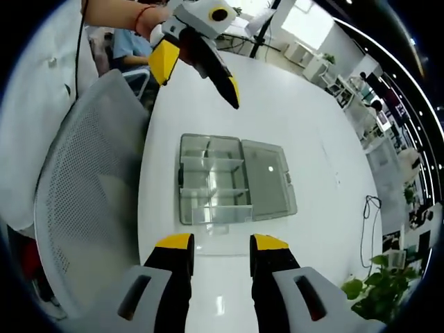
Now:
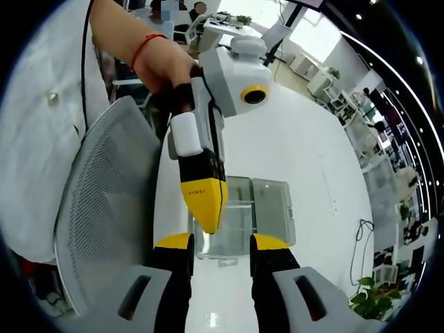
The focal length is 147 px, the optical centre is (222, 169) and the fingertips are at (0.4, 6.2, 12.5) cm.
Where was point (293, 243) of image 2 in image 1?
[295, 212]
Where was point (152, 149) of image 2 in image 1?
[140, 121]
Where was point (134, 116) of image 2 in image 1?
[121, 88]
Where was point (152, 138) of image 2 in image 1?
[139, 110]
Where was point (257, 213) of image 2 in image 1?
[250, 175]
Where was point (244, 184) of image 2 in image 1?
[233, 146]
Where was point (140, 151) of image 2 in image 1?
[127, 121]
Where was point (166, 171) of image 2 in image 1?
[154, 136]
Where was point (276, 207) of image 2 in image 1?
[271, 170]
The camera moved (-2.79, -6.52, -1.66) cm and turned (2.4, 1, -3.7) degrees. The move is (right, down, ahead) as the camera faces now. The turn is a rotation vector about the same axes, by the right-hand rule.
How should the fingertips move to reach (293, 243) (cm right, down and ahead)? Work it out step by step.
In image 1: (295, 212)
Lens distortion: too large to triangulate
Depth by eye ≈ 28.3 cm
Right of the camera ≈ 16.7 cm
Down from the camera ≈ 17.4 cm
From the fingertips = (right, down, depth) - fingertips = (16.7, 17.4, 28.3) - (0.4, 6.2, 12.5) = (16.3, 11.2, 15.8) cm
Between the fingers? no
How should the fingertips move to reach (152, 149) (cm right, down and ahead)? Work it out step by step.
In image 1: (140, 121)
Lens distortion: too large to triangulate
Depth by eye ≈ 30.2 cm
Right of the camera ≈ -15.7 cm
Down from the camera ≈ -4.5 cm
From the fingertips = (right, down, depth) - fingertips = (-15.7, -4.5, 30.2) - (0.4, 6.2, 12.5) = (-16.1, -10.7, 17.7) cm
Between the fingers? no
